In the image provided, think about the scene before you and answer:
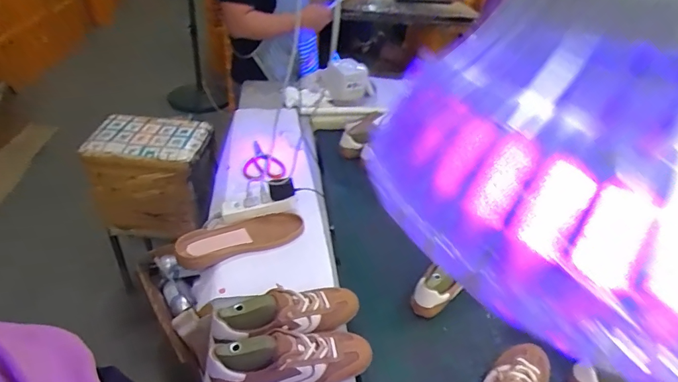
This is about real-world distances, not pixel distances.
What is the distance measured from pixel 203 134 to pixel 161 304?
1.948 feet

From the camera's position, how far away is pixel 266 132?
1.228m

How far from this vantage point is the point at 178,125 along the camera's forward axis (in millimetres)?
1515

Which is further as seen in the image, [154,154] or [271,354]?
[154,154]

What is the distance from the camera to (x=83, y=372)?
0.349 meters

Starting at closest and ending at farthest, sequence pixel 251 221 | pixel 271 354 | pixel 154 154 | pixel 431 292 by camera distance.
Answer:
pixel 271 354, pixel 431 292, pixel 251 221, pixel 154 154

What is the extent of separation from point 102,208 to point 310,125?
32.43 inches

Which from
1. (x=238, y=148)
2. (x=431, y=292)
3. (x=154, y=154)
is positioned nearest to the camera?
(x=431, y=292)

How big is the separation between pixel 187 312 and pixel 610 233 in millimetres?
1380

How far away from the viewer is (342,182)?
128.6 centimetres

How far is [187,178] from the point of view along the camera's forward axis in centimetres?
137.2

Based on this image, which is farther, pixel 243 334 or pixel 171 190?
pixel 171 190

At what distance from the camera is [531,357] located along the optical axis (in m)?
0.741

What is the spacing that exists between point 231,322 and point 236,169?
0.558 m

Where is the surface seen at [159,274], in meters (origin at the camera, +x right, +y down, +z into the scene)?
(-0.627, 0.291, 1.431)

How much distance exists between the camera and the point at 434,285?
0.812 meters

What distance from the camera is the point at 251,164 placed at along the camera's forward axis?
1.126 metres

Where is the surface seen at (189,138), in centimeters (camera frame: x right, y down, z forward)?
(-52.7, -18.4, 144.3)

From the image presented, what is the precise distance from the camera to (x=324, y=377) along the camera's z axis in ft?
2.103

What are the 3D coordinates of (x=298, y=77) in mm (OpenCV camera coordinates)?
(-162, -449, 1626)

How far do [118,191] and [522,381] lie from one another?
1.354 m

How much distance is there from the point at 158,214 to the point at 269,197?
737 mm
